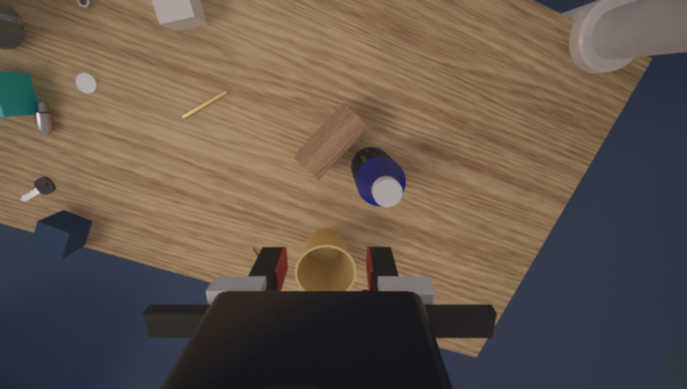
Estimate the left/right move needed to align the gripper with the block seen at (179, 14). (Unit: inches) left 6.9
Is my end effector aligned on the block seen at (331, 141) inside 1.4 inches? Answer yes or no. yes
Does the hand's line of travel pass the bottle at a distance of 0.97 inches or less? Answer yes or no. no
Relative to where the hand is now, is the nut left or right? left
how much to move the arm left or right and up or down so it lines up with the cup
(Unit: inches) left 0.8 and down 6.9
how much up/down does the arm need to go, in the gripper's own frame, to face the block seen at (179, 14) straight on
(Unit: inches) up 6.1
